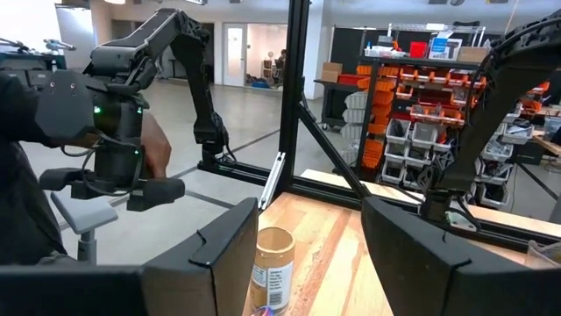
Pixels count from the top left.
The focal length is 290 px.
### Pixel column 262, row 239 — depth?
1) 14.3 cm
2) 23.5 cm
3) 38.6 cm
3

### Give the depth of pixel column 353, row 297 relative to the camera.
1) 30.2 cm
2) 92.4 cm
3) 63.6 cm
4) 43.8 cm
4

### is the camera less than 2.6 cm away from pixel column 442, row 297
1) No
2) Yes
1

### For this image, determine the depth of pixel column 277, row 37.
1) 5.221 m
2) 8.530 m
1

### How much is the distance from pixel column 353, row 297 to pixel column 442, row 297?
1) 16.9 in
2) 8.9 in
1

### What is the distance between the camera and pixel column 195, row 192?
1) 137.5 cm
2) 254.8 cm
2

